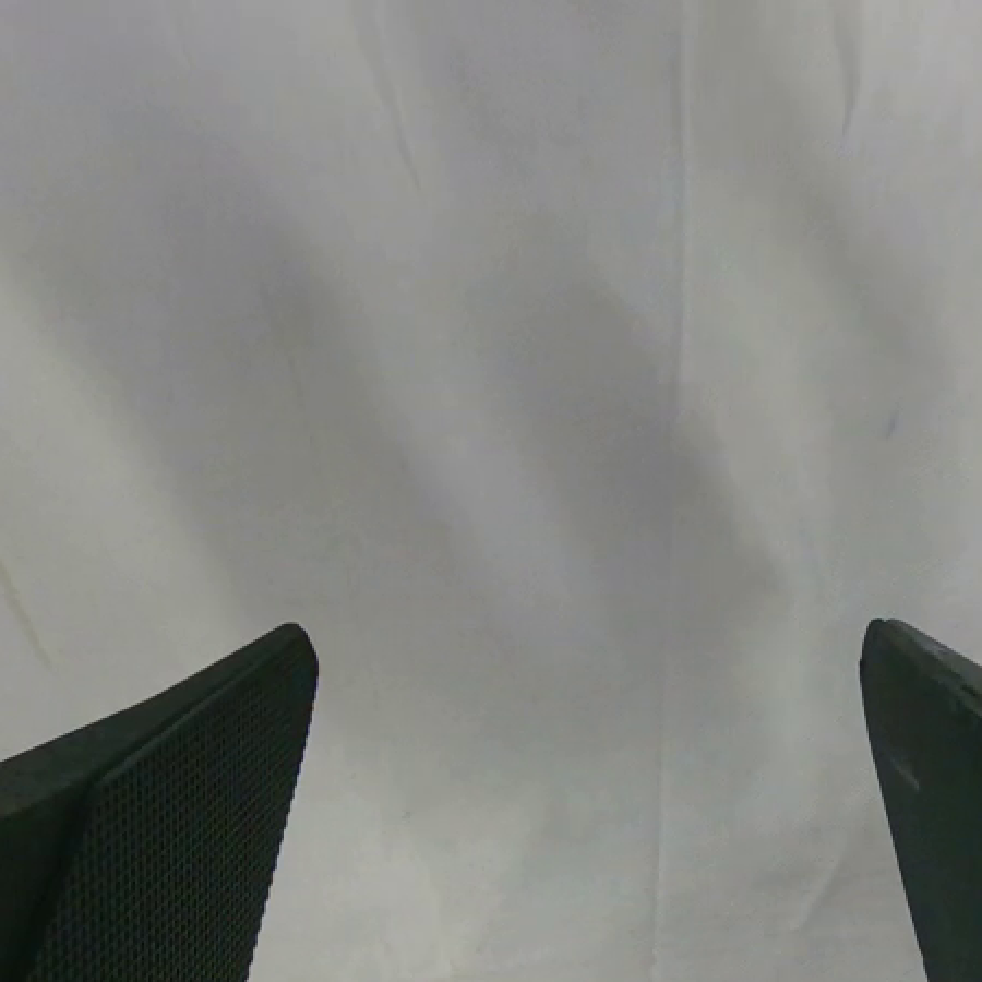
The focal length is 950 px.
The cloth @ 568,343 has a depth from the camera of 16.9 cm.
The side-to-side move that centers the gripper on the cloth @ 568,343 is 0.4 cm left.
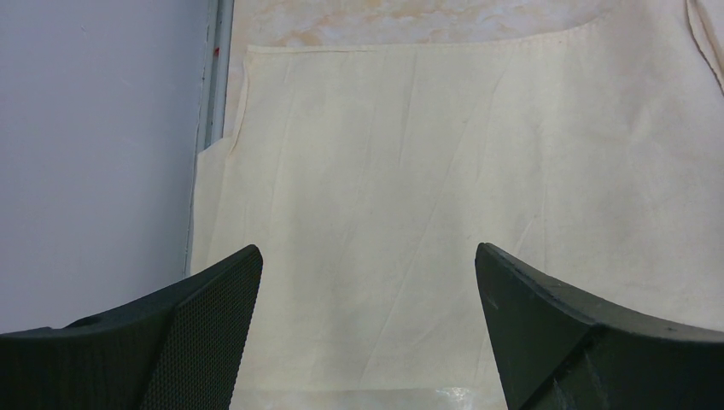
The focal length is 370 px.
The cloth @ 534,144 has a depth from the camera of 34.5 cm.
The side-to-side move that centers the gripper on the cloth @ 534,144 is 15.5 cm right.
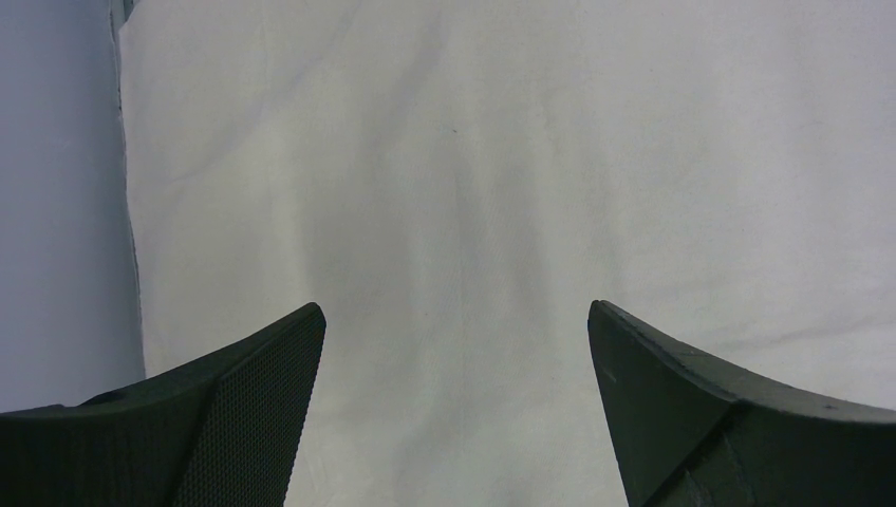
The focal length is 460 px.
The cloth @ 446,166 has a depth from the camera of 29.6 cm.
The side-to-side move that centers the gripper on the cloth @ 446,166 is 0.6 cm left.
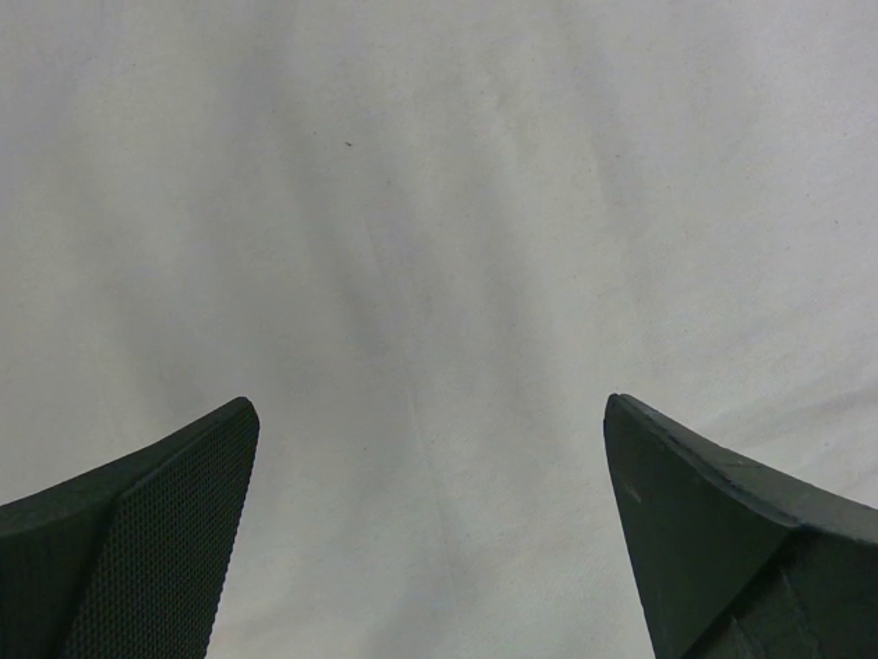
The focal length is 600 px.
The cloth @ 422,221 has a depth from the camera of 23.7 cm.
The side-to-side move that centers the gripper on the cloth @ 422,221 is 0.3 cm left.
